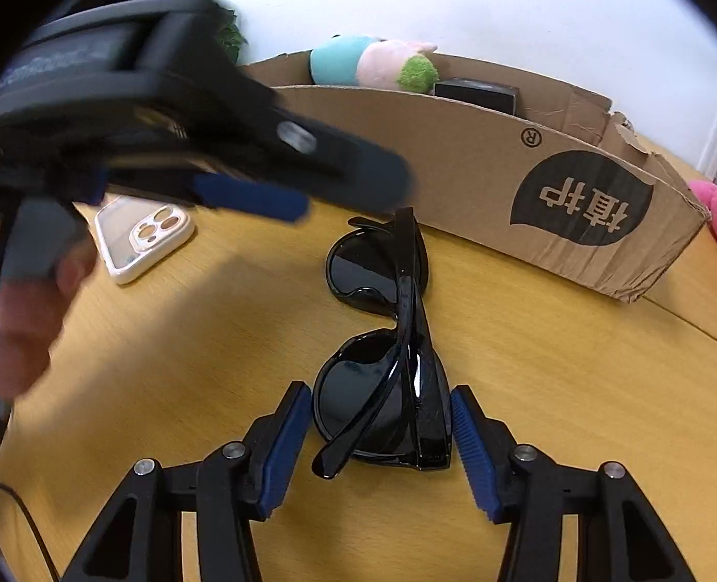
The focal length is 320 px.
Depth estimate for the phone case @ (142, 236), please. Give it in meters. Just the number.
0.194
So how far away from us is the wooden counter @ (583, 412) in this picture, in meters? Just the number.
0.112
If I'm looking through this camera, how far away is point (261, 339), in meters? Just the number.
0.148
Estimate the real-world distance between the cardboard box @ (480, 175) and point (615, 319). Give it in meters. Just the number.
0.120
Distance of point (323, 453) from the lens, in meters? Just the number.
0.091
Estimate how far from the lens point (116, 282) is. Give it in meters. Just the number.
0.176
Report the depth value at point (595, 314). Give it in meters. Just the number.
0.148
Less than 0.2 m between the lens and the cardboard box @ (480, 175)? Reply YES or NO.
YES
